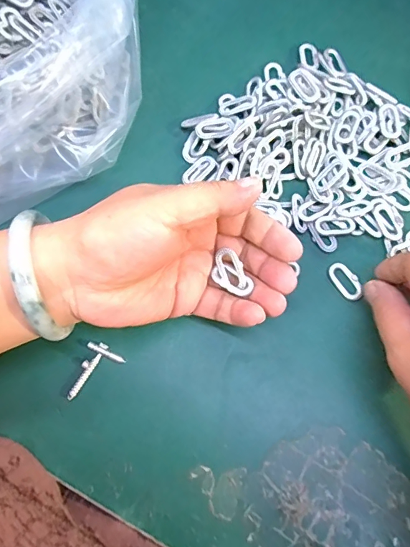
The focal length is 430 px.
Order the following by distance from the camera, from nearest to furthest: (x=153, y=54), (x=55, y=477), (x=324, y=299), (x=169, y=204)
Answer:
(x=169, y=204), (x=55, y=477), (x=324, y=299), (x=153, y=54)

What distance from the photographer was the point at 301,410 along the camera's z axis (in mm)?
262

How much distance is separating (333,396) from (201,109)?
0.707ft

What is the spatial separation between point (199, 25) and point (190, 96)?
0.218ft

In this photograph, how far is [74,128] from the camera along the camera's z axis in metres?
0.294

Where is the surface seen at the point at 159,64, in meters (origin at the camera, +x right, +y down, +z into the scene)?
(-0.034, -0.156, 0.323)

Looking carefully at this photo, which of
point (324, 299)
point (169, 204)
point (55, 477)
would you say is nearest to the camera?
point (169, 204)

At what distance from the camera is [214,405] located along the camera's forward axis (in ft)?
0.858

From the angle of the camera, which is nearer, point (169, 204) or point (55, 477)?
point (169, 204)

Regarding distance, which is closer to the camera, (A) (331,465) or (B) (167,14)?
(A) (331,465)

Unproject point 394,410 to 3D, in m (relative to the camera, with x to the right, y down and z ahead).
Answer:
(0.115, 0.083, 0.263)

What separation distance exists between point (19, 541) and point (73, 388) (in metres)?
0.087

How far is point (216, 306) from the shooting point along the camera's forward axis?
0.814ft

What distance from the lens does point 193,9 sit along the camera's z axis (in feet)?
1.117

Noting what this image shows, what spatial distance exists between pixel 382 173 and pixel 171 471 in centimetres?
23.7

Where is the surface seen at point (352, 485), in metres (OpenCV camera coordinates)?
(0.086, 0.123, 0.251)

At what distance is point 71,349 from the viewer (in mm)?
266

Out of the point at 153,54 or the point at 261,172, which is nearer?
the point at 261,172

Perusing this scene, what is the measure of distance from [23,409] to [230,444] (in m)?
0.124

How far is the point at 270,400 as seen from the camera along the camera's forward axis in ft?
0.865

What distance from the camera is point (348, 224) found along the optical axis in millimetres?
288

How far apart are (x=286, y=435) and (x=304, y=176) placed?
0.553ft

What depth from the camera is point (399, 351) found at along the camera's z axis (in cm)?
22.3
